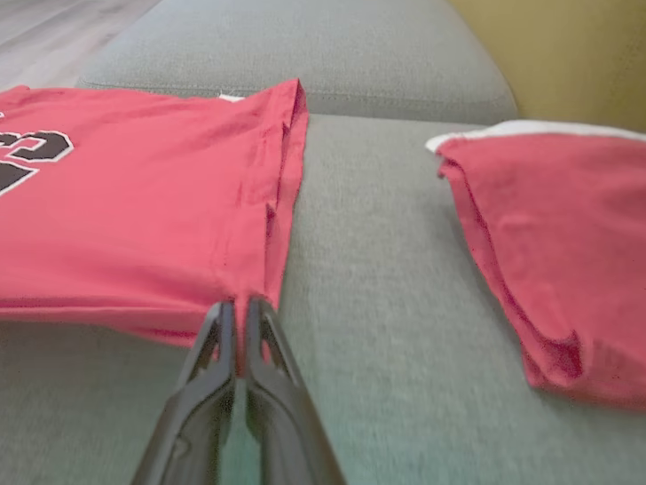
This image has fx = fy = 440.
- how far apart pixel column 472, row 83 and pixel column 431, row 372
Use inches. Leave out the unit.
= 17.8
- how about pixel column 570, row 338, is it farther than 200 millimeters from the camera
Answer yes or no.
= no
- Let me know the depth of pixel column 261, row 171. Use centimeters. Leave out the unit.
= 22.3
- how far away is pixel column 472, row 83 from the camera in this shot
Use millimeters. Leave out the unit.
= 541
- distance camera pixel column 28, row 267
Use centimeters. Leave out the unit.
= 14.8
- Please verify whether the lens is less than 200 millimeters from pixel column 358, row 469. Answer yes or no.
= yes
